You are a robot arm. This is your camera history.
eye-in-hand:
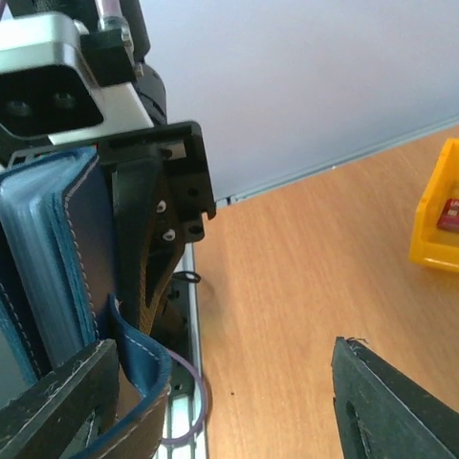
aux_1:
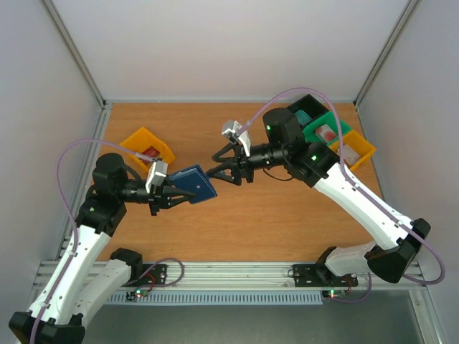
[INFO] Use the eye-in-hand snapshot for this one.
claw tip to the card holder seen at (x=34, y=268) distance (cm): 5
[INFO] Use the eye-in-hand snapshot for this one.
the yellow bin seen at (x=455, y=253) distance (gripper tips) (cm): 43
